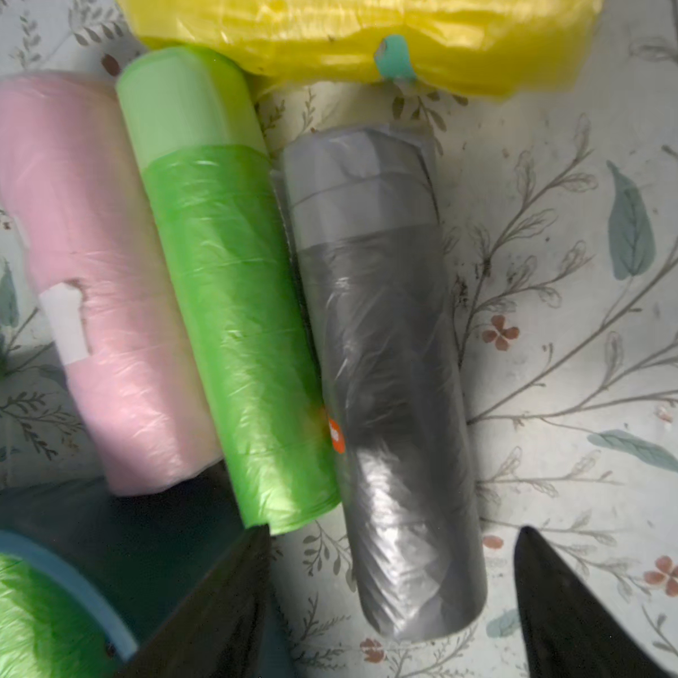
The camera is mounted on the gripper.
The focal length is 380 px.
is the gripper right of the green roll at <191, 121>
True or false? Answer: true
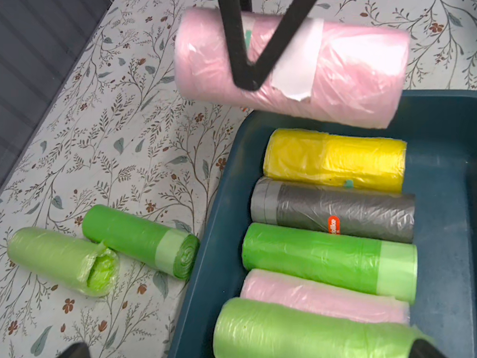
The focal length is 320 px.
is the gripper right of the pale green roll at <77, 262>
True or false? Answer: true
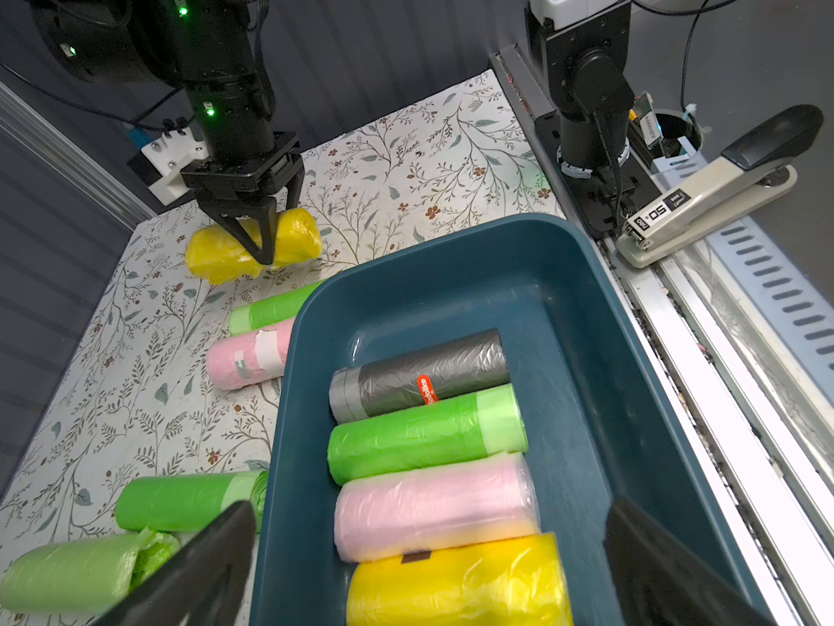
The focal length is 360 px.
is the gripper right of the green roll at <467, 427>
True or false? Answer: false
